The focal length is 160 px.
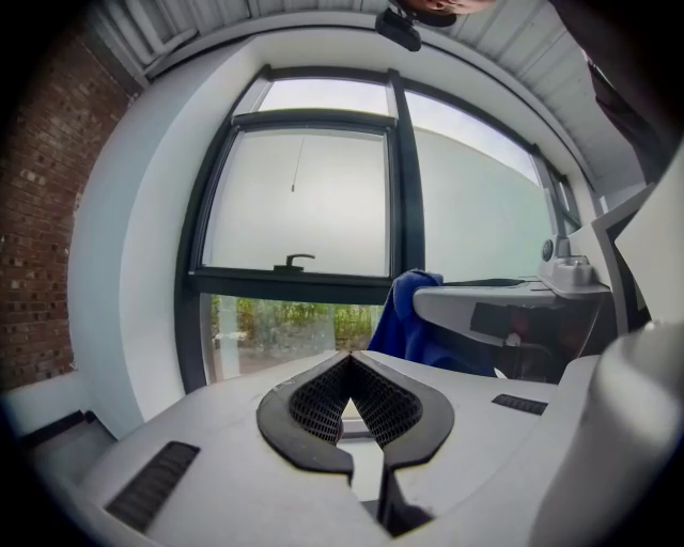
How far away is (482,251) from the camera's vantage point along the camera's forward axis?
0.684 metres

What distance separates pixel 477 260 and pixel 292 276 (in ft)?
2.853

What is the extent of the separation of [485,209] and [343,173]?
0.812 m

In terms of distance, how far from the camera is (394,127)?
638 millimetres

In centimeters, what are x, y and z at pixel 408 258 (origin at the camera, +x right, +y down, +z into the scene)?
(22.8, -4.9, 55.9)

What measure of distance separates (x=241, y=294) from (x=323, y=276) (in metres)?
0.330

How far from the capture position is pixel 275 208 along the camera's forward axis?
0.640 meters

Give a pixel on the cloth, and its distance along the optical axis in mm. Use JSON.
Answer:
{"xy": [405, 322], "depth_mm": 125}

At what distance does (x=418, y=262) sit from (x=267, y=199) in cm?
68.4

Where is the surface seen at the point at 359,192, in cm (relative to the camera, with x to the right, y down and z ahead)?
(6.1, -35.3, 67.6)

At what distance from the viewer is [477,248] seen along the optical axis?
0.681 metres

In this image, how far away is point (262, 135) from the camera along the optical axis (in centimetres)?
65.5

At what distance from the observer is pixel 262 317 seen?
0.650m

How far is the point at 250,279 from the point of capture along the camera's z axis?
0.547m

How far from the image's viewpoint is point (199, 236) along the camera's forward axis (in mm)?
534
